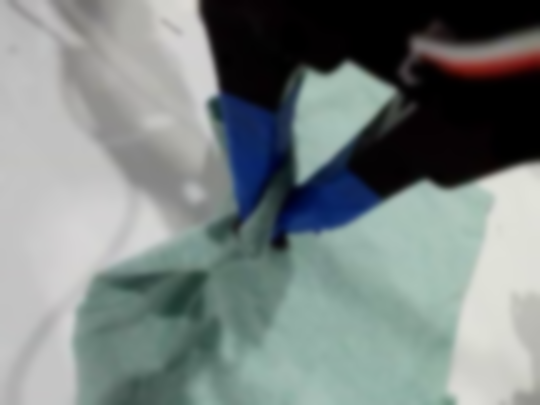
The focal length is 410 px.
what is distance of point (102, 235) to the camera I'd say 229 millimetres.
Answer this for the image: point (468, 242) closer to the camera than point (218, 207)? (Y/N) N
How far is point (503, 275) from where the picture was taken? Its depth is about 382 millimetres.
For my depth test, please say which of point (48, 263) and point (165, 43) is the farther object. Probably point (165, 43).
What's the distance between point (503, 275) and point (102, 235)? It comes to 345 millimetres.
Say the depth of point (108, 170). I'd estimate 239 millimetres.
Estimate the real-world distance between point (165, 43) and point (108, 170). Roughly 100 millimetres in a straight line.
